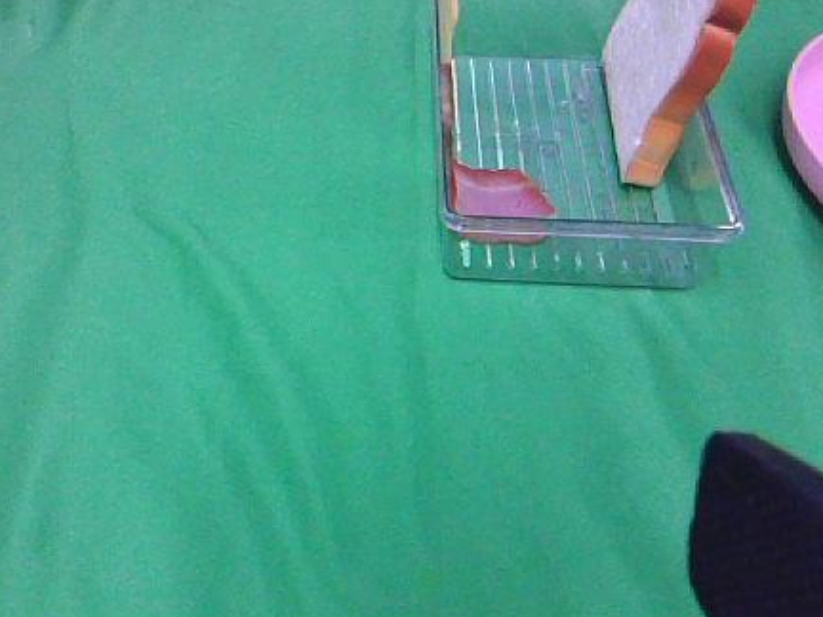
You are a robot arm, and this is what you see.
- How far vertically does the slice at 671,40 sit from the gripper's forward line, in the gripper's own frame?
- 0.8 centimetres up.
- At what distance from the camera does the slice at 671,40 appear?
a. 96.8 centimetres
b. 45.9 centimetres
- b.
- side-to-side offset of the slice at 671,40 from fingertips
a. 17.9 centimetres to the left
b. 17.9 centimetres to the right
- b.
